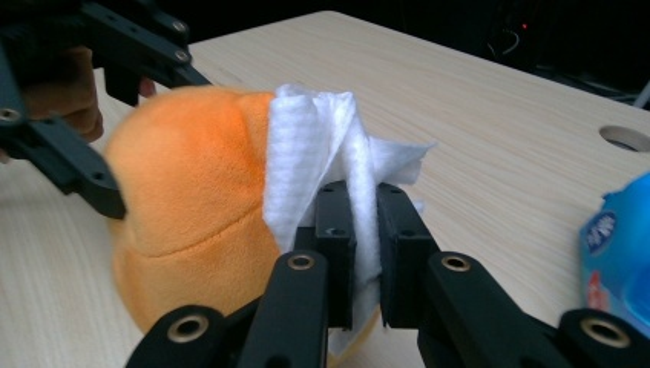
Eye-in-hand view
lens-to-point (x=270, y=255) distance: 13.3 centimeters.
nearer item, point (x=623, y=281) vs point (x=623, y=181): Point (x=623, y=281).
camera range to point (x=247, y=244): 13.4 centimeters.
